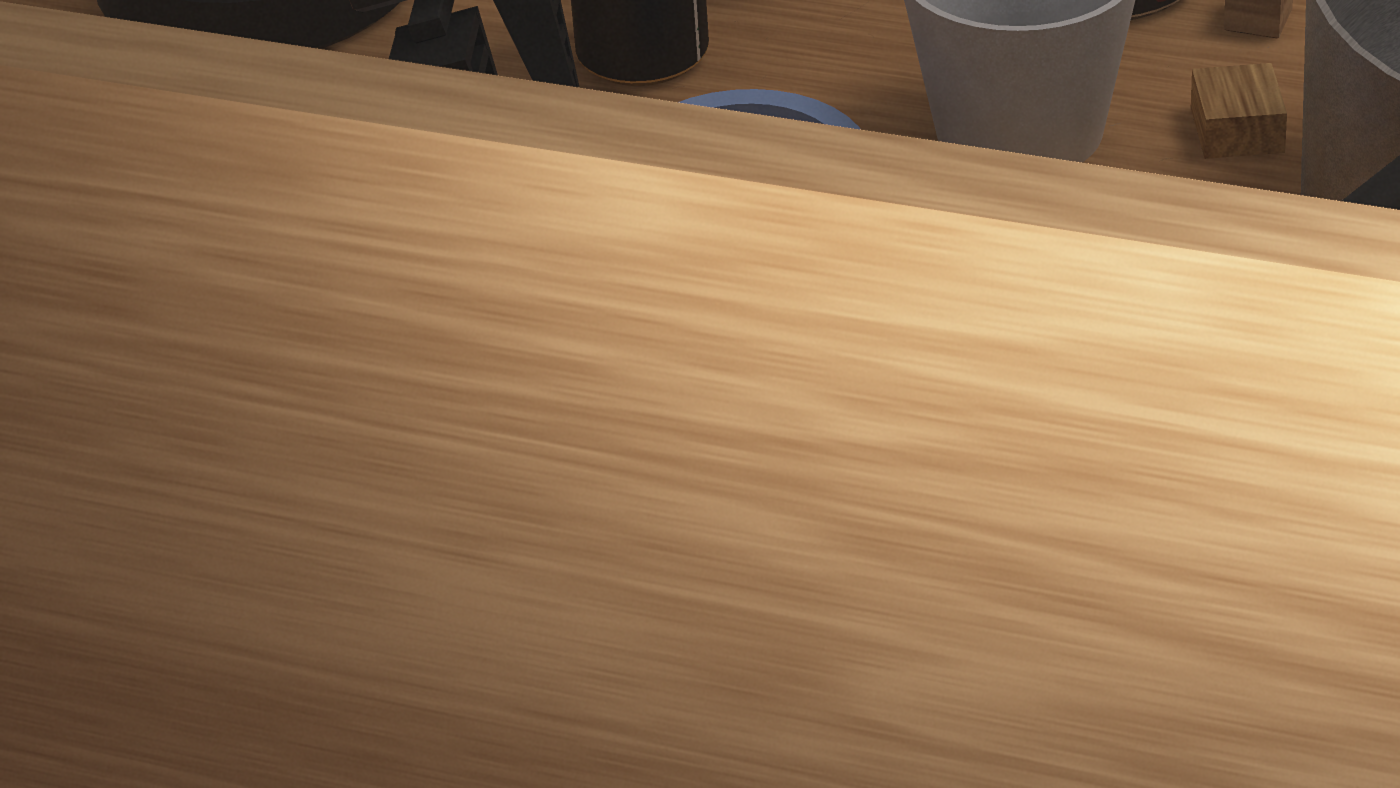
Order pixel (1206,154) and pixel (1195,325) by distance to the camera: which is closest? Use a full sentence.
In the depth comparison of pixel (1206,154) and pixel (1195,325), the closer one is pixel (1195,325).
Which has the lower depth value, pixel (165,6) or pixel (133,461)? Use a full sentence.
Of pixel (133,461) and pixel (165,6), the one nearer the lens is pixel (133,461).
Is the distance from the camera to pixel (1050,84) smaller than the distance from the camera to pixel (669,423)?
No.
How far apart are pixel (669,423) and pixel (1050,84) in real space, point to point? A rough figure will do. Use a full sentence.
A string stretched from pixel (669,423) to pixel (1050,84) would measure 66 cm.
